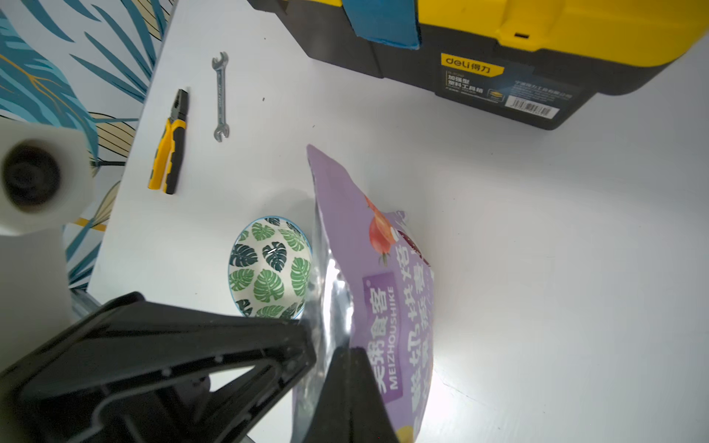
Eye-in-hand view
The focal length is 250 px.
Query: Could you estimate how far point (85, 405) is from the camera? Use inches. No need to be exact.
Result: 3 in
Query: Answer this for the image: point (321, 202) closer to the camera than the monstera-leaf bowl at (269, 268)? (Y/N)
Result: Y
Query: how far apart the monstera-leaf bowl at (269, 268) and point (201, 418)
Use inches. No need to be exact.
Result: 10 in
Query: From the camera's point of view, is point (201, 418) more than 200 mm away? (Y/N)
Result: N
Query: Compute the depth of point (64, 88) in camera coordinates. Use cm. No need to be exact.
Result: 45 cm
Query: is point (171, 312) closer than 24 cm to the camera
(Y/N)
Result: Y
